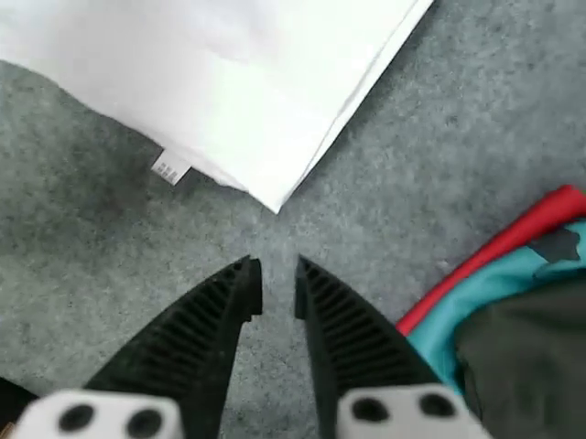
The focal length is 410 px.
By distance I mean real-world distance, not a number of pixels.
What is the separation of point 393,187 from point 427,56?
6.7cm

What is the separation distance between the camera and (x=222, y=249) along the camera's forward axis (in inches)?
9.49

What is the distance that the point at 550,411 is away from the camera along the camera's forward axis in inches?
8.65

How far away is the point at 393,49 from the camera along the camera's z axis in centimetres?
19.9

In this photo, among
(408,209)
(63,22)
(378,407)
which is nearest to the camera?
(378,407)

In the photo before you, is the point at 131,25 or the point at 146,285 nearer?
the point at 131,25

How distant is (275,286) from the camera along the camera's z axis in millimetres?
251

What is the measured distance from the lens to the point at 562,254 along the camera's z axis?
210mm

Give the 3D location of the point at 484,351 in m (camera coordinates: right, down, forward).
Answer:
(0.098, 0.069, 0.209)

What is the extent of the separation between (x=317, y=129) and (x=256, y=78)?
0.040 metres

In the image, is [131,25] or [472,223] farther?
[472,223]

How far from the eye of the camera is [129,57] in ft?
0.661

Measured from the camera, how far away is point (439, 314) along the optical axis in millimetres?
227

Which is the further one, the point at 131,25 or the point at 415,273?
the point at 415,273

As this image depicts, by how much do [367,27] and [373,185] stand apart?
0.257 feet

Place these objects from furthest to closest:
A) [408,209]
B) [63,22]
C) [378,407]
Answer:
[408,209] > [63,22] > [378,407]

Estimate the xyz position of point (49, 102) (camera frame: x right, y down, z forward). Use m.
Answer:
(-0.120, -0.056, 0.210)

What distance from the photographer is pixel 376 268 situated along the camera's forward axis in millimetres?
245

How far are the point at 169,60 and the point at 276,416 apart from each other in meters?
0.237

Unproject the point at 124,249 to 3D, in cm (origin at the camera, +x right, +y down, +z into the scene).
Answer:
(-9.4, 2.1, 24.1)

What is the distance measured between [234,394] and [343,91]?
0.681ft

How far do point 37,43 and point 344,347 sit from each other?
203 mm

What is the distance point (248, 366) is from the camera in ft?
0.896
